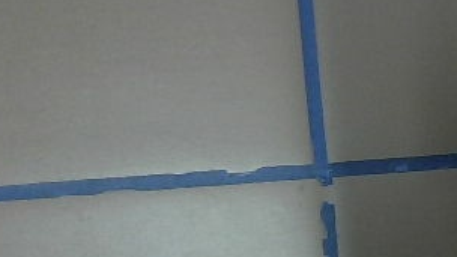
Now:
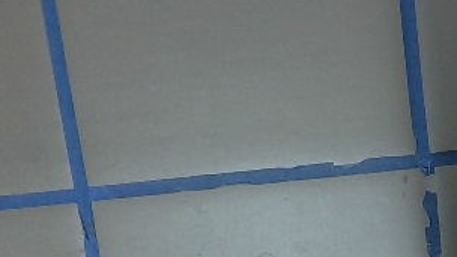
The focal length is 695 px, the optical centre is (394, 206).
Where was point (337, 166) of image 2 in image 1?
[231, 173]
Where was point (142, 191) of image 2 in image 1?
[18, 196]
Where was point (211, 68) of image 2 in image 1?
[96, 67]
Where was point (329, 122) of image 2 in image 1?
[224, 128]
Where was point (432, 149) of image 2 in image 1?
[330, 159]
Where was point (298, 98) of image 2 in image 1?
[191, 102]
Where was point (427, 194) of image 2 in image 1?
[325, 205]
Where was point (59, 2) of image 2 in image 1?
out of view
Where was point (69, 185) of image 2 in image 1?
out of view
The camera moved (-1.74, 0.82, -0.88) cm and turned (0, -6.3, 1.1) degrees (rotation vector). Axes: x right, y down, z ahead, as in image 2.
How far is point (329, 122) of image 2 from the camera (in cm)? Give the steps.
Match in image 1: (224, 128)
Lens distortion: small
With the camera's turn undone = (224, 128) rotated by (0, 6.3, -1.1) degrees = (302, 132)
Shift in x = 302 - 329 = -27 px
Pixels from centre = 302 - 394 = -92 px
Depth = (focal length * move right - pixels from centre * move ahead) / shift = (695 * (-1.74) - (-92) * (-0.88)) / (-27) = (-1209.3 - 80.96) / (-27) = -1290.26 / (-27) = 47.8 cm
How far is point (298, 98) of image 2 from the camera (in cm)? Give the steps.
Match in image 1: (191, 102)
Lens distortion: small
With the camera's turn undone = (191, 102) rotated by (0, 6.3, -1.1) degrees = (270, 108)
Shift in x = 270 - 298 = -28 px
Pixels from centre = 270 - 394 = -124 px
Depth = (focal length * move right - pixels from centre * move ahead) / shift = (695 * (-1.74) - (-124) * (-0.88)) / (-28) = (-1209.3 - 109.12) / (-28) = -1318.42 / (-28) = 47.1 cm
